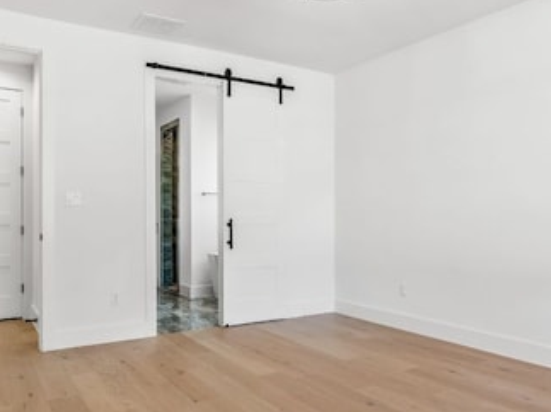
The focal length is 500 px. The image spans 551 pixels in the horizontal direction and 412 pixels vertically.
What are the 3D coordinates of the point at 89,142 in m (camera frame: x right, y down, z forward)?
(-1.59, -0.55, 4.59)

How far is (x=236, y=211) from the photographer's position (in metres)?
5.31

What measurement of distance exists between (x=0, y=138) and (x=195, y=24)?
104 inches

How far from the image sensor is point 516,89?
385 cm

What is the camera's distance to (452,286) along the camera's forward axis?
4.34m

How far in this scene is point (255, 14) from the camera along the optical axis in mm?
4212

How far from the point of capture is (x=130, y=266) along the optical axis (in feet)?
15.4

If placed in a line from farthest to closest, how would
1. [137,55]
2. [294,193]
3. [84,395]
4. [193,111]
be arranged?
1. [193,111]
2. [294,193]
3. [137,55]
4. [84,395]

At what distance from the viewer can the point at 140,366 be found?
12.5ft

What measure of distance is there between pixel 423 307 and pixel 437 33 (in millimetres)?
2546

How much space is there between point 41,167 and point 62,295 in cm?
109

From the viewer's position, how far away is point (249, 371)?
364 centimetres

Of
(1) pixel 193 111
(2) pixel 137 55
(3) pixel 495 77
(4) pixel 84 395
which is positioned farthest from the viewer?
(1) pixel 193 111

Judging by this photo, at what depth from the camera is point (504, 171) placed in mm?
3928

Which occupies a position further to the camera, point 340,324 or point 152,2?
point 340,324

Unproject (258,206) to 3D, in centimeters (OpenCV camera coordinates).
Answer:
(-16, 2, 543)

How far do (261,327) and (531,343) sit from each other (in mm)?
2525

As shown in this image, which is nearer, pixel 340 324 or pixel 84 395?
pixel 84 395

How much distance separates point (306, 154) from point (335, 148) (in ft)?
1.29

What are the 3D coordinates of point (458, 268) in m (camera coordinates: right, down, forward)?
(1.62, 0.55, 4.30)

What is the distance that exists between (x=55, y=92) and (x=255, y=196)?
6.79 feet

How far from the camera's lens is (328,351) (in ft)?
13.6

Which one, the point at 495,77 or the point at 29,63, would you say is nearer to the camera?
the point at 495,77
